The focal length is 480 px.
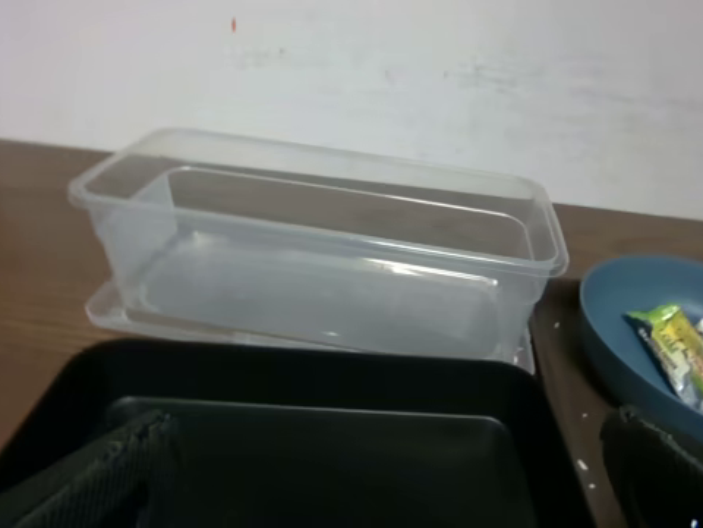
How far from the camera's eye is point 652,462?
2.90 inches

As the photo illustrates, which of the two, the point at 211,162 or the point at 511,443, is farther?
the point at 211,162

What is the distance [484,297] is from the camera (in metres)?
0.297

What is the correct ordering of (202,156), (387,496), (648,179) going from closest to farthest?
(387,496), (202,156), (648,179)

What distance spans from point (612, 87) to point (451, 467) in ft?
1.515

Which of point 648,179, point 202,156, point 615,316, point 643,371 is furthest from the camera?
point 648,179

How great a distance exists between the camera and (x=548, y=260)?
27.5cm

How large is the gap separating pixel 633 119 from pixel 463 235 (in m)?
0.302

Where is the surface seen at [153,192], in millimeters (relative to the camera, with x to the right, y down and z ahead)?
(-160, -58, 398)

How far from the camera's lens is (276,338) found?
34.6 cm

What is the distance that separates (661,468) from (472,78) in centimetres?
51.7

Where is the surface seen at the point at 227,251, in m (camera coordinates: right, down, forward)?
(-0.079, -0.008, 0.316)

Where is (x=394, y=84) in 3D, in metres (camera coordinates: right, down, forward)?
(0.050, -0.202, 0.534)

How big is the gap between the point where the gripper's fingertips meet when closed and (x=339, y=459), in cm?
19.3

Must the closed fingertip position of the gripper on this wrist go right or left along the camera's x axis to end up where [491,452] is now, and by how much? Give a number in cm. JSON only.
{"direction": "right", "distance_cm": 7.8}

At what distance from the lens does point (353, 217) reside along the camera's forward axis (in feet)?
1.384

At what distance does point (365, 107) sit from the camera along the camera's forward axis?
551 mm

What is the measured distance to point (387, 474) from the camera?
0.264m

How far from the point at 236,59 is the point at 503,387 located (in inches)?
17.79

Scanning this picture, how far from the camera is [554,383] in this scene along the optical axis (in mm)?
327

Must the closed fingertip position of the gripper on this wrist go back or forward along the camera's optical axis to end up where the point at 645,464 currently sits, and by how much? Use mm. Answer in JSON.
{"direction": "back", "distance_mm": 19}

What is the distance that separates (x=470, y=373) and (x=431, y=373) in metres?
0.025

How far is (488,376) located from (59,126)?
592 millimetres

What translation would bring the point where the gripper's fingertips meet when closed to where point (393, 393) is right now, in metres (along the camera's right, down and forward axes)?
(0.020, 0.047, 0.203)

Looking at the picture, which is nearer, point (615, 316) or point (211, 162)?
point (615, 316)

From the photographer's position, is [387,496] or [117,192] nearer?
[387,496]

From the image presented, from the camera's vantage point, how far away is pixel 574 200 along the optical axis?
1.919 feet
